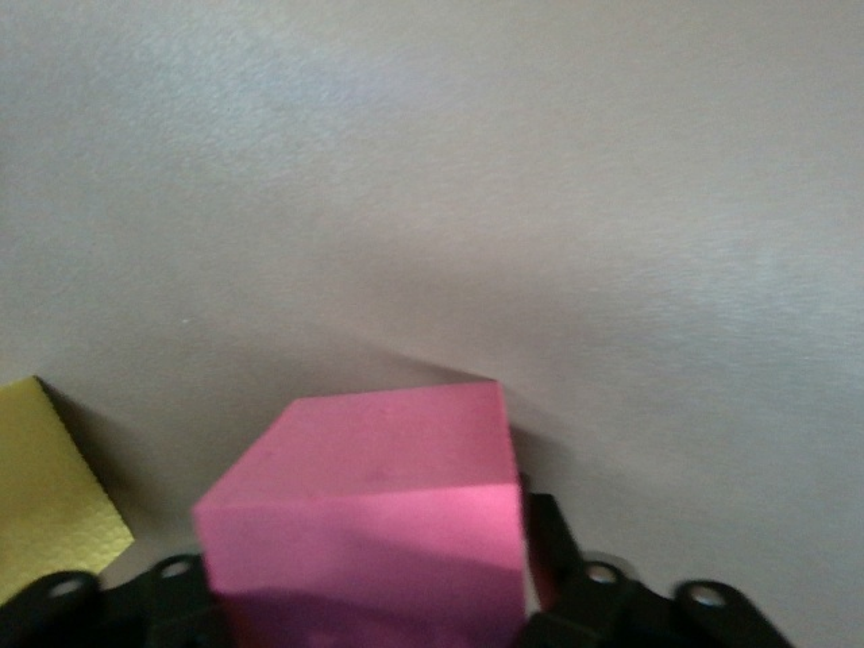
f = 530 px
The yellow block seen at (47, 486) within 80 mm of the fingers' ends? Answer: No
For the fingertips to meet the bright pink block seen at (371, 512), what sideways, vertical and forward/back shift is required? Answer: 1 mm to the left, 37 mm up, 71 mm back
